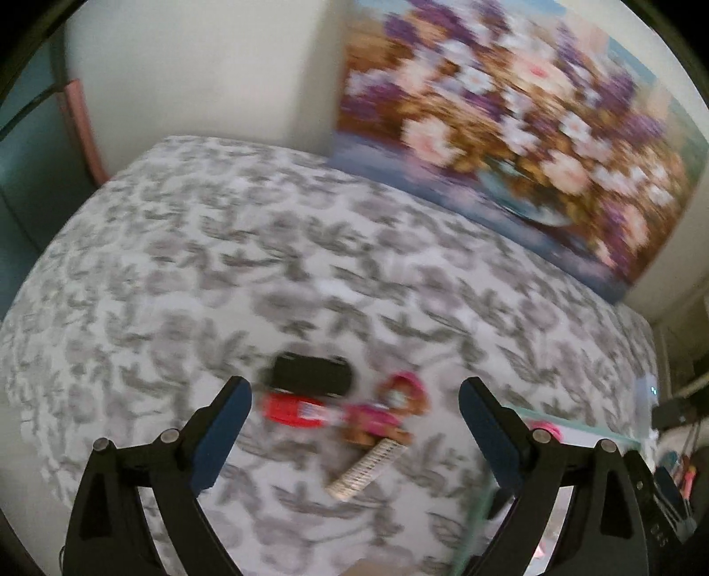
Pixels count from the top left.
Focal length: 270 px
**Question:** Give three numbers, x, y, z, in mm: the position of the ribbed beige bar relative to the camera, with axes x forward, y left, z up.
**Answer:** (190, -12, -134)

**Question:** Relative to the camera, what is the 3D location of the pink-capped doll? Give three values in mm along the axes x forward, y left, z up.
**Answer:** (207, -29, -87)

